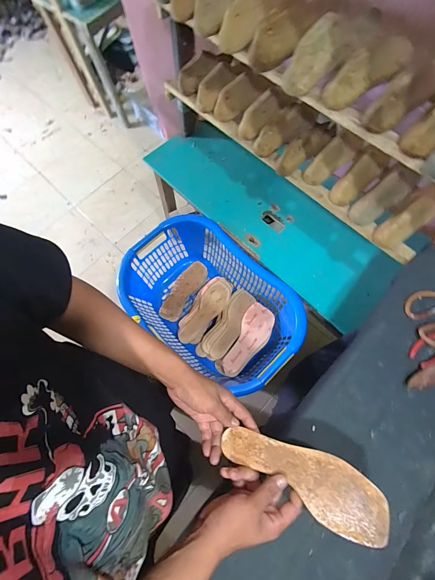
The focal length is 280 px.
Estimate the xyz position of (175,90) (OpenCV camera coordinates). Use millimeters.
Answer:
(-125, -598, 849)

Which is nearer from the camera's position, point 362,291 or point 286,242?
point 362,291

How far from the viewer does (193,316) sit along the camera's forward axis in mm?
991

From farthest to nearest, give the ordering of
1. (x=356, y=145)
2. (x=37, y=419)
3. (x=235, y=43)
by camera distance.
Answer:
(x=356, y=145)
(x=235, y=43)
(x=37, y=419)

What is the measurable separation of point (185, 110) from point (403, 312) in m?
0.983

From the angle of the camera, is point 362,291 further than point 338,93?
Yes

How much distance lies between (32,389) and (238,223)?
0.845 metres

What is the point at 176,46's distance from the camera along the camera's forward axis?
0.866 metres

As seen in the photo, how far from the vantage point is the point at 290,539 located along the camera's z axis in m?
0.460

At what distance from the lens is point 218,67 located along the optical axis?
0.774 meters

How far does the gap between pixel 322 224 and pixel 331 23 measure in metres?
0.540

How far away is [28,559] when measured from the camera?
7.58 inches

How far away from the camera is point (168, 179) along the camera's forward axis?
42.89 inches

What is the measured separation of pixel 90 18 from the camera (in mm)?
1438

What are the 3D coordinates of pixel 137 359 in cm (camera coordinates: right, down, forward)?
(-12.4, 10.8, 43.9)

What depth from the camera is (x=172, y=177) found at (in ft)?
3.583

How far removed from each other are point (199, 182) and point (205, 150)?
0.467ft

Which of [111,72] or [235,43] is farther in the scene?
[111,72]

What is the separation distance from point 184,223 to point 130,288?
296 millimetres

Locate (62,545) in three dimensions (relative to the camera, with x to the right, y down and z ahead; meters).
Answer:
(-0.123, 0.203, 0.225)

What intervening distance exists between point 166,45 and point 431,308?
1.034 meters

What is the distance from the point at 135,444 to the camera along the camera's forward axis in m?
0.328

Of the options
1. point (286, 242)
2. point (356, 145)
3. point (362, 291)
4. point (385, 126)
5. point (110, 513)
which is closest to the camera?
point (110, 513)
